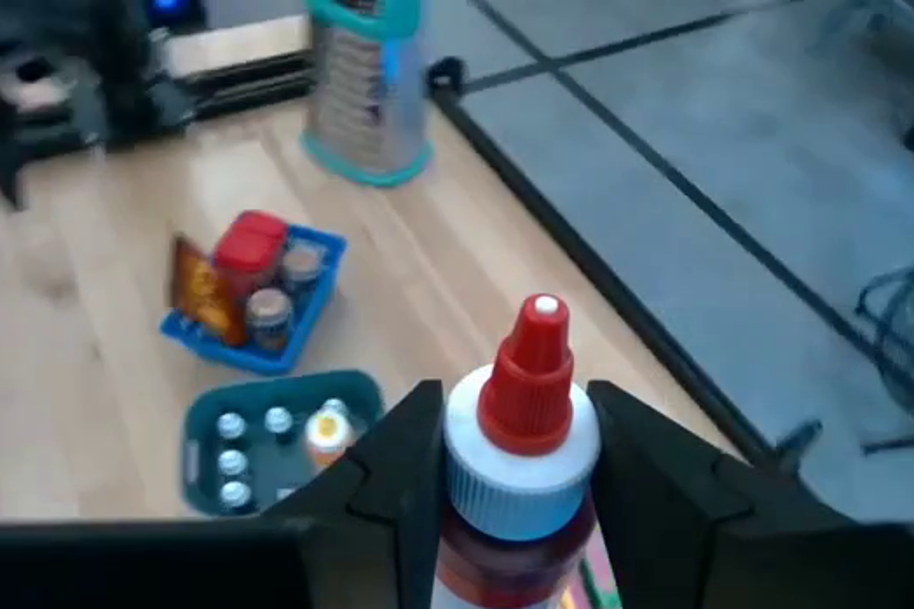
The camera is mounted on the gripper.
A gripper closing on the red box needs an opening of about 0.06 m.
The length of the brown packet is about 0.09 m.
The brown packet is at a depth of 0.47 m.
